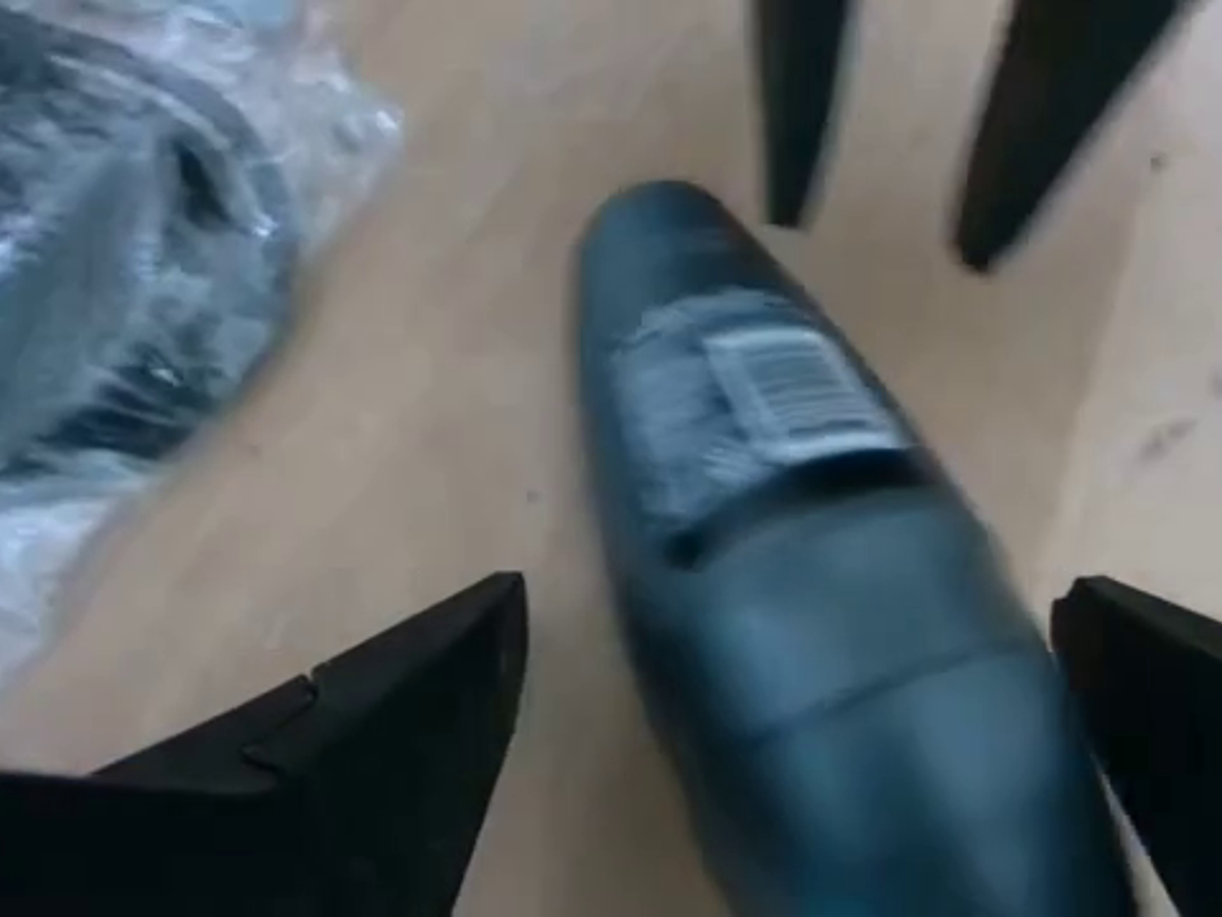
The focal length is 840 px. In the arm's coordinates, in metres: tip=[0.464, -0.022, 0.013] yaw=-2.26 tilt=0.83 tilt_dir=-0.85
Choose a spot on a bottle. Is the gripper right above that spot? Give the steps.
Bottle: pixel (777, 533)
Spot straight below the gripper: (787, 609)
Error right in the image ≈ -0.008 m
Error up in the image ≈ 0.000 m
Image right, in the arm's axes = (cos(yaw), sin(yaw)) = (cos(-2.26), sin(-2.26)) = (-0.636, -0.772)
Image up, in the arm's axes = (-sin(yaw), cos(yaw)) = (0.772, -0.636)
Move = error right * image right + error up * image up = -0.008 * (-0.636, -0.772) + 0.000 * (0.772, -0.636) = (0.005, 0.006) m
New position = tip + move = (0.464, -0.022) + (0.005, 0.006) = (0.469, -0.016) m
Length of the move = sqrt(0.005^2 + 0.006^2) = 0.008 m
Lined up (within 0.02 m)? 0.008 < 0.02, so yes
